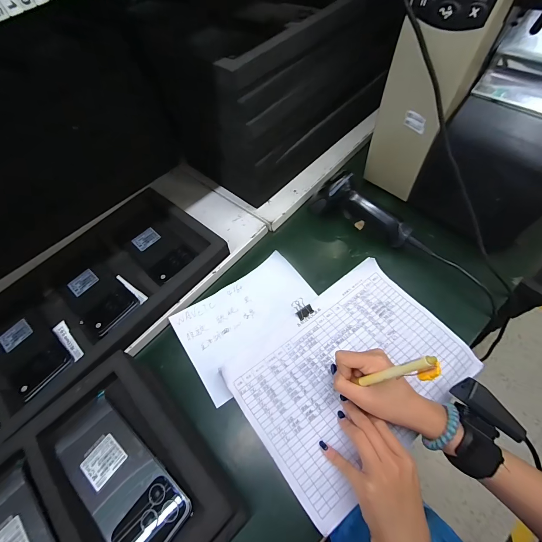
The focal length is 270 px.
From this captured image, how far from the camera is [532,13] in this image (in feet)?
1.035

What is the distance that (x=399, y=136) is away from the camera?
420 mm

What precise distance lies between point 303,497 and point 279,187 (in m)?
0.462

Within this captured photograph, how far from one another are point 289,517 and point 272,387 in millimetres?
134

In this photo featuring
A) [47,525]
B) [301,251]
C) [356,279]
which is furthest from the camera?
[301,251]

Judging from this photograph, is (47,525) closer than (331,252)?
Yes

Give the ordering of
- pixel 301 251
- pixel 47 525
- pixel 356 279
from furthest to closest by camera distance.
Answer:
pixel 301 251
pixel 356 279
pixel 47 525

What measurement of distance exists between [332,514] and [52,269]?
20.36 inches

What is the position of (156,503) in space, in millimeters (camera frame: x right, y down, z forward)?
(-114, 231, 259)

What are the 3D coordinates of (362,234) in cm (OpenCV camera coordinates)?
(15.7, -6.2, 49.2)

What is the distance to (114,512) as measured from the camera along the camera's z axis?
0.843 ft

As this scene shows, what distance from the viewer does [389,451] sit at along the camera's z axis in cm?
28.6

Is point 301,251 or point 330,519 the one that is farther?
point 301,251

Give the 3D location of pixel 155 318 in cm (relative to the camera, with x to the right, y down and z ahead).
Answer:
(-17.0, 7.0, 38.9)

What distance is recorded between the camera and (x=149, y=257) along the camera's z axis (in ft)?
1.447

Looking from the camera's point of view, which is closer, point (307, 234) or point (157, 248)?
point (157, 248)

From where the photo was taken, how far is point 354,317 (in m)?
0.409

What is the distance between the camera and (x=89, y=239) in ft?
1.527

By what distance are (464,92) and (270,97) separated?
23.7 centimetres

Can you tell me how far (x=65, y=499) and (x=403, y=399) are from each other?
0.370 m

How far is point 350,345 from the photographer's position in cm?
39.1

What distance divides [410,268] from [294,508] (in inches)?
14.82

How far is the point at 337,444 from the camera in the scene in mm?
329
